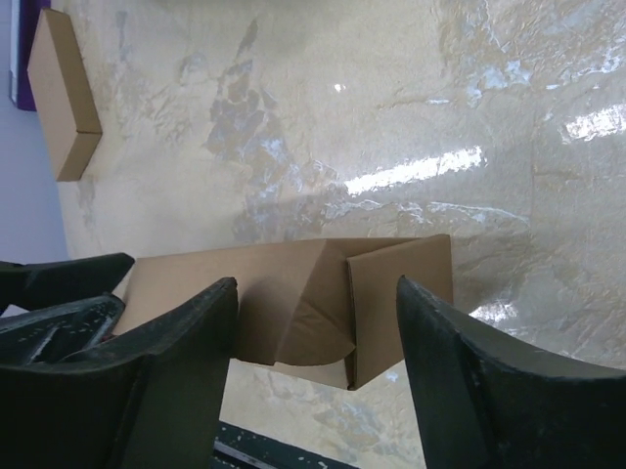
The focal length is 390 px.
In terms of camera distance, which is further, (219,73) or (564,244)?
(219,73)

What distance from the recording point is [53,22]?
1.718ft

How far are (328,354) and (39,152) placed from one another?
2.521 ft

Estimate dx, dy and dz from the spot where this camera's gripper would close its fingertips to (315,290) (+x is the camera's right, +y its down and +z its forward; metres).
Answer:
(0.000, -0.001, -0.017)

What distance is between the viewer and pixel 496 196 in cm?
18.9

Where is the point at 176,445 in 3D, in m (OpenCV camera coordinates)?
(-0.032, 0.046, 0.086)

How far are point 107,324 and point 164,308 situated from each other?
69 millimetres

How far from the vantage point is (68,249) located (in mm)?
669

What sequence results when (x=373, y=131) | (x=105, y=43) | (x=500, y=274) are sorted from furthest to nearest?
1. (x=105, y=43)
2. (x=373, y=131)
3. (x=500, y=274)

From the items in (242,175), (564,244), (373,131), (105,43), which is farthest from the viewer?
(105,43)

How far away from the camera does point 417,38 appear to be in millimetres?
207

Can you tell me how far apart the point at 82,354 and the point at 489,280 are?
17.9 centimetres

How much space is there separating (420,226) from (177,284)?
0.135m

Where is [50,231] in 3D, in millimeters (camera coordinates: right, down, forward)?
(-478, -17, 672)

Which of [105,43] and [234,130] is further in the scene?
[105,43]

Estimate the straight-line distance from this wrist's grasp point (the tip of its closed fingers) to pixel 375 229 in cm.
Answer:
9.9

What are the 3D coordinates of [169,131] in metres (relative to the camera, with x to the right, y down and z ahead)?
(-0.154, -0.111, 0.391)

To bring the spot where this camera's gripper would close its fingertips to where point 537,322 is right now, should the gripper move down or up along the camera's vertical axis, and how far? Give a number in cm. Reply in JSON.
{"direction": "down", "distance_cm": 2.2}

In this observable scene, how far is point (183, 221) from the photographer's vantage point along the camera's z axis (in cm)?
39.2

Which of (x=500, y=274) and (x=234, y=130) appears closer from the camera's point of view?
(x=500, y=274)

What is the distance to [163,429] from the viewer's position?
0.259ft

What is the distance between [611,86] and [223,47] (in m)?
0.276

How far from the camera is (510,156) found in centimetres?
18.3

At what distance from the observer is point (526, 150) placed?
17.7 cm

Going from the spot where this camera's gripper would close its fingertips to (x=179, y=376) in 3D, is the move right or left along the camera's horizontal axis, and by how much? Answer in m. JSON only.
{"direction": "left", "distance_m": 0.031}

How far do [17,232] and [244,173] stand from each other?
55.5cm

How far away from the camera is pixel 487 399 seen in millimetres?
70
